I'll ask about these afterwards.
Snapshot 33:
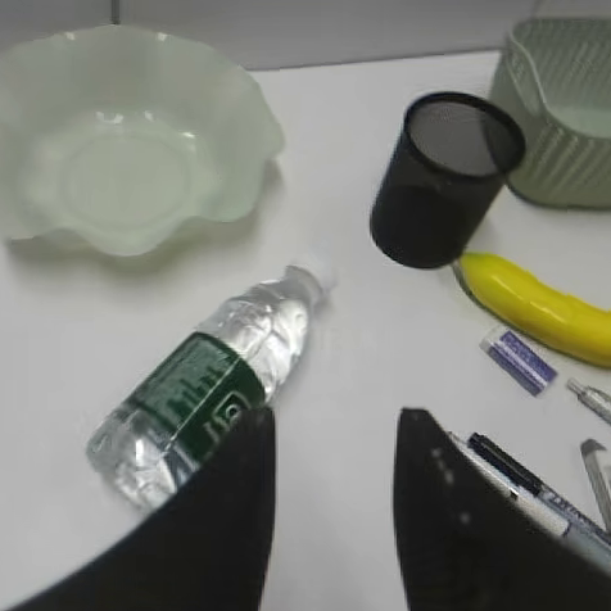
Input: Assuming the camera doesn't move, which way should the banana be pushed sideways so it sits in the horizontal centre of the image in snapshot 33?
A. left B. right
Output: A
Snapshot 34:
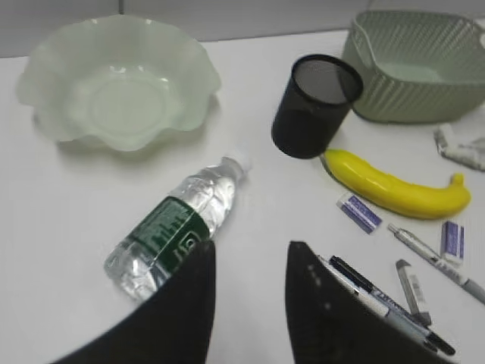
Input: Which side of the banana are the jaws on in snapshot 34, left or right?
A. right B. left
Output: B
